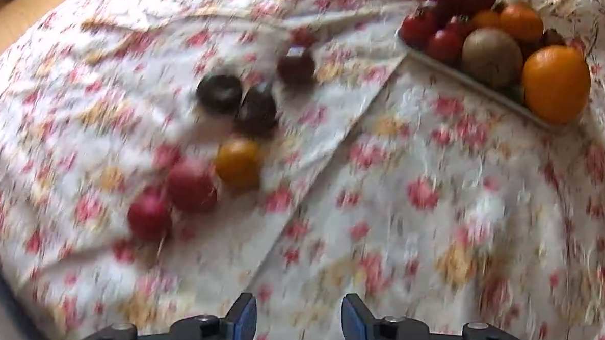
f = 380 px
1. Would the wrinkled dark brown fruit at (x=217, y=92) go between two walls 0.66 inches apart? Yes or no?
no
